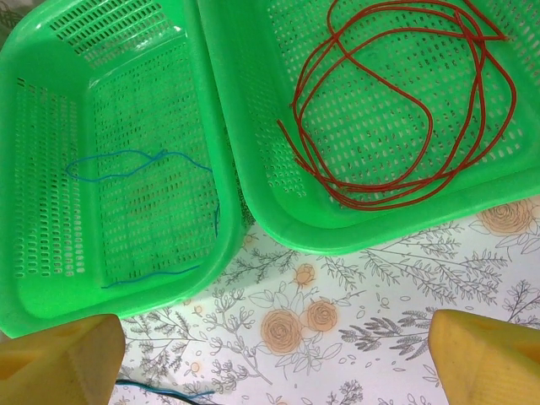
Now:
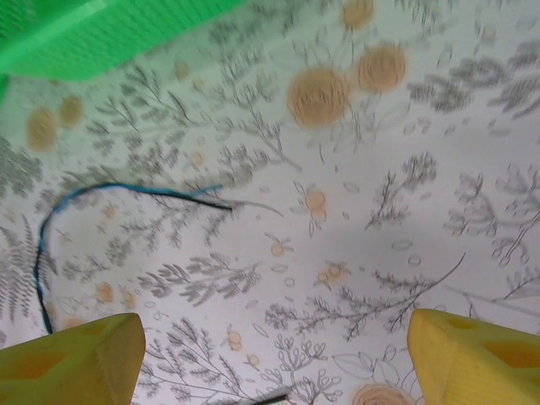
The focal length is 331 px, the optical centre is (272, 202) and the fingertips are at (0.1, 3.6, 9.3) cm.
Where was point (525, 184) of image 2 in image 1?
out of view
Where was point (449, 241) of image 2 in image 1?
out of view
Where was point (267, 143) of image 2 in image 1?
[246, 360]
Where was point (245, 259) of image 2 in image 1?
out of view
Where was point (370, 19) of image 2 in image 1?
[313, 281]
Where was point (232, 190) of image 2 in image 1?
[221, 395]
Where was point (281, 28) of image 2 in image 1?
[256, 278]
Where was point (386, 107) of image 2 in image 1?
[327, 343]
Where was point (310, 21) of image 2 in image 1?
[275, 276]
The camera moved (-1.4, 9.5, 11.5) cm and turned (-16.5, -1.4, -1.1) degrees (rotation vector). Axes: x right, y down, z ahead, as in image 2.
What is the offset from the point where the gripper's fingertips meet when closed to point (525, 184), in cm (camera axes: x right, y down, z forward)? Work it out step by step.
Match in image 1: out of view, so can't triangulate
Depth ≈ 17.2 cm
Right of the camera ≈ 13.4 cm
Down from the camera ≈ -0.9 cm
From the fingertips = (right, down, depth) − fingertips = (13.4, -0.9, 17.2) − (0.1, 3.6, 9.3) = (13.3, -4.5, 7.9) cm
Between the fingers? no
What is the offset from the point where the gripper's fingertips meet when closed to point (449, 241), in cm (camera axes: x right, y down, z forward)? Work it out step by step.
Match in image 1: out of view, so can't triangulate
Depth ≈ 18.5 cm
Right of the camera = (x − centre x) × depth ÷ focal length = (449 − 272) × 18.5 ÷ 331 = 9.9 cm
Down from the camera = (y − centre y) × depth ÷ focal length = (241 − 202) × 18.5 ÷ 331 = 2.2 cm
From the fingertips = (right, down, depth) − fingertips = (9.9, 2.2, 18.5) − (0.1, 3.6, 9.3) = (9.8, -1.4, 9.2) cm
Between the fingers? no
